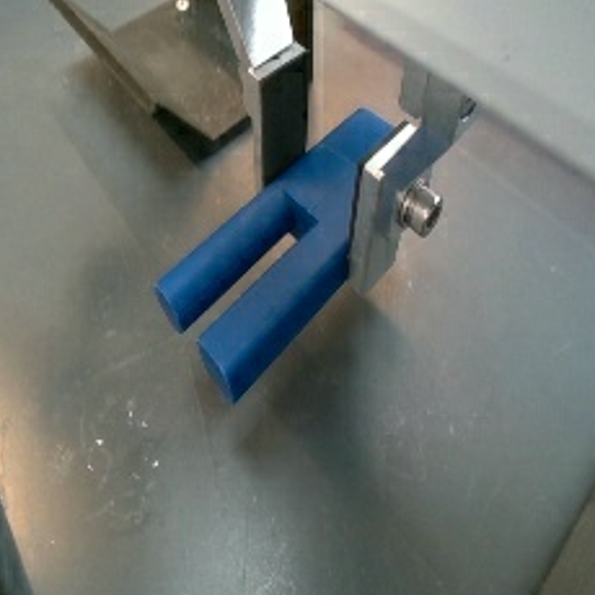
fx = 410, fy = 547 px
What's the depth to point (306,37)? Use mm.
=> 237 millimetres
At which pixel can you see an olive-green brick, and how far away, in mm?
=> No olive-green brick in view, so I can't say.
Locate the bench and estimate the distance from the camera (mm).
=> (363,487), 145 millimetres
Using depth, how far is point (135,435) from the grey worktop at (441,461)? Use mm.
=> 116 millimetres
